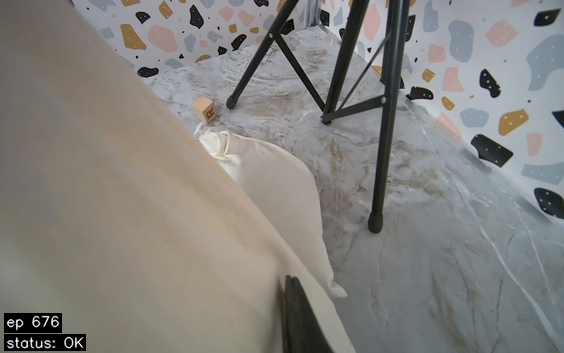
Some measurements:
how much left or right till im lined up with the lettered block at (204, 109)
The lateral offset of the lettered block at (204, 109) from the gripper fingertips is 13.3cm left.
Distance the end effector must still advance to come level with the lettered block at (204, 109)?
The fingertips would come level with the lettered block at (204, 109) after a forward move of 30.1cm.
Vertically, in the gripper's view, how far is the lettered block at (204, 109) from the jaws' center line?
Looking through the wrist camera, the vertical separation between the gripper's forward line and the lettered block at (204, 109) is 2.8cm up.
